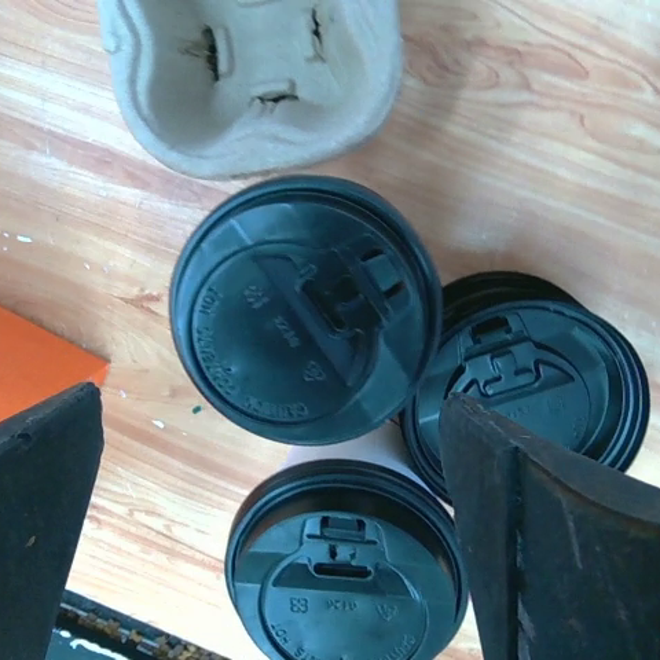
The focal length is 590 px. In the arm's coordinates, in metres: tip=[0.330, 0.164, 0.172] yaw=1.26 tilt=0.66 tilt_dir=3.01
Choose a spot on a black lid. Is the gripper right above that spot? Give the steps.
Black lid: at (304, 292)
Where the gripper would land: (289, 362)
Offset right in the picture: about 0.006 m
Offset up in the picture: about 0.022 m
Picture right, in the arm's axes = (cos(yaw), sin(yaw)) = (cos(1.26), sin(1.26)) = (0.306, 0.952)
Picture up, in the arm's axes = (-sin(yaw), cos(yaw)) = (-0.952, 0.306)
Move = offset right * picture right + offset up * picture up = 0.006 * (0.306, 0.952) + 0.022 * (-0.952, 0.306) = (-0.019, 0.012) m
New position = tip + move = (0.330, 0.164) + (-0.019, 0.012) = (0.311, 0.176) m
Length of the move = sqrt((-0.019)^2 + 0.012^2) = 0.022 m
Lined up (within 0.02 m)? 0.022 >= 0.02, so no
